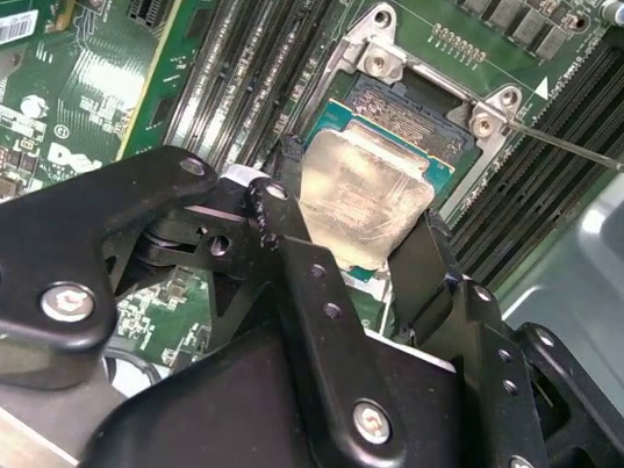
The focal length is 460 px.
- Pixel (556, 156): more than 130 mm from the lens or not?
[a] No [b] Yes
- [b]
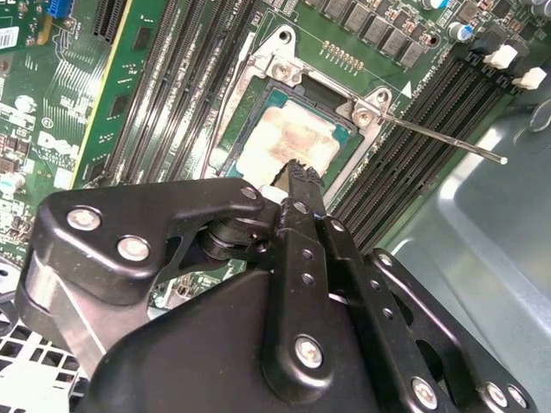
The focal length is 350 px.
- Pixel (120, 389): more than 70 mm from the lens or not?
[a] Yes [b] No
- [b]
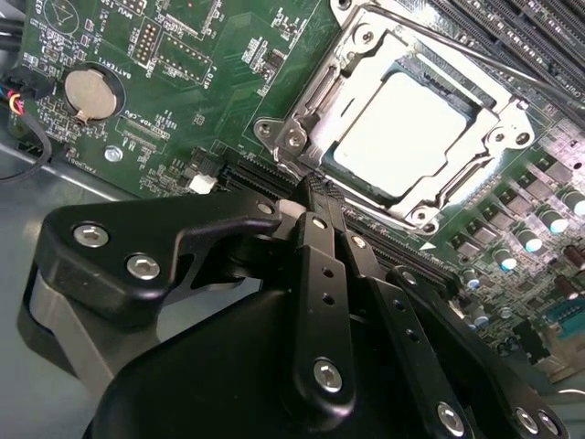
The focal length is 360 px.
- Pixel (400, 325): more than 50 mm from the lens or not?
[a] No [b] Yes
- [b]
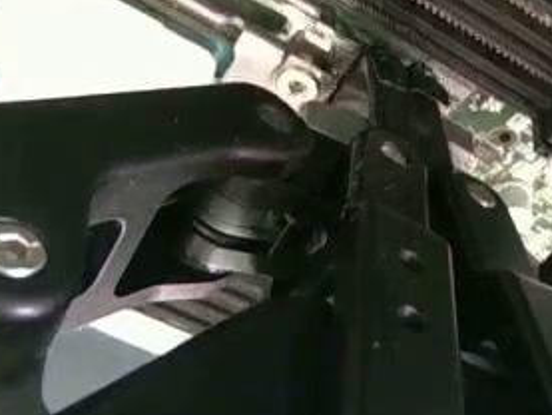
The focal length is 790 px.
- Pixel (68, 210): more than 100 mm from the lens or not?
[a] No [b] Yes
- [a]
